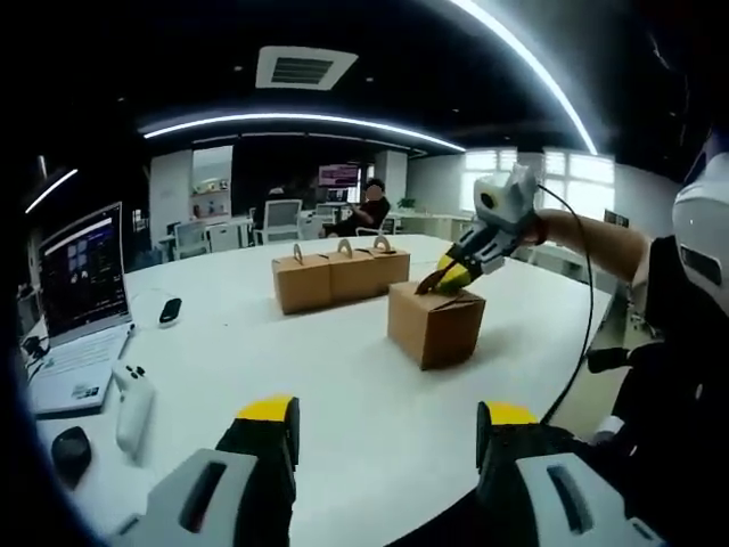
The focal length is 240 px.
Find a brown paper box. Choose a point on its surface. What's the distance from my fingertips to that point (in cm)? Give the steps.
Where the fingertips would meet: at (377, 385), depth ≈ 12.4 cm
Brown paper box: at (434, 327), depth ≈ 27.4 cm
Forward = object depth − fingertip depth = 27.4 − 12.4 = 15.0 cm
Right of the fingertips ≈ 6.3 cm
Down from the fingertips ≈ -0.9 cm
Distance = √(forward² + right² + down²) = √(15.0² + 6.3² + (-0.9)²) = 16.3 cm
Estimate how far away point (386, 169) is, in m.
5.568
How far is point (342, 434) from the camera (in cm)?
19.2
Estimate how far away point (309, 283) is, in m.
0.412
